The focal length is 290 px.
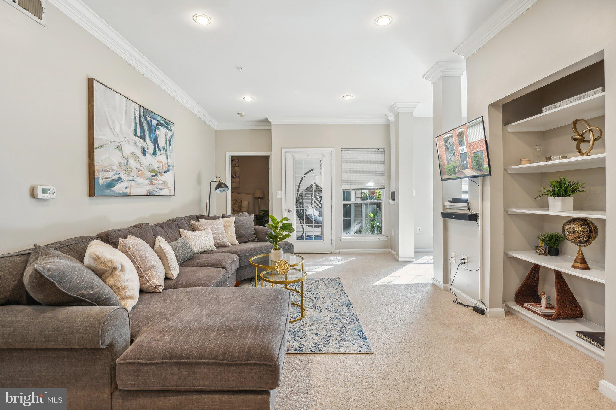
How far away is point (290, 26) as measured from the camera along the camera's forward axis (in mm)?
2477

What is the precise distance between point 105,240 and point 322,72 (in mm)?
2821

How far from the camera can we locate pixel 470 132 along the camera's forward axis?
8.43ft

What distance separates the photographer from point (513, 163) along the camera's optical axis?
2.59 m

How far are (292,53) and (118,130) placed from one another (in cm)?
182

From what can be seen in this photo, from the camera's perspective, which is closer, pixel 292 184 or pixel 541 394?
pixel 541 394

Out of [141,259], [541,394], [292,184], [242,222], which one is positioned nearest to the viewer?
[541,394]

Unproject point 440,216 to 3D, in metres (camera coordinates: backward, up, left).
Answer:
(-3.32, -0.14, -1.53)

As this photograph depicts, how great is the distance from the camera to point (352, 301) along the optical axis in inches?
118

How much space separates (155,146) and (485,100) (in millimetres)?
3416

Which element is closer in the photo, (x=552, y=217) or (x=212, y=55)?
(x=552, y=217)

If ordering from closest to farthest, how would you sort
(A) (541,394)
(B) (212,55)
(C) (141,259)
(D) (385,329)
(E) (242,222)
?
(A) (541,394)
(C) (141,259)
(D) (385,329)
(B) (212,55)
(E) (242,222)

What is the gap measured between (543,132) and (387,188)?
2.90 m

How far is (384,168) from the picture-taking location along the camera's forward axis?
546 centimetres

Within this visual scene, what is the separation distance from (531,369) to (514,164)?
1669 millimetres

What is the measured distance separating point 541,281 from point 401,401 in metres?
1.95

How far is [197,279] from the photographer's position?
7.64 feet

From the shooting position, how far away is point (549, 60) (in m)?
1.96

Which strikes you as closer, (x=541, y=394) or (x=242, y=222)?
(x=541, y=394)

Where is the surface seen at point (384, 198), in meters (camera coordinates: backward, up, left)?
(-5.48, 0.13, -1.46)

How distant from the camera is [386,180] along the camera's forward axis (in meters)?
5.42

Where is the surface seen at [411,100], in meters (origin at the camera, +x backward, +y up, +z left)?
(-4.53, 1.64, -1.63)

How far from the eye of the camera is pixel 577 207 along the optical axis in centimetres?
230
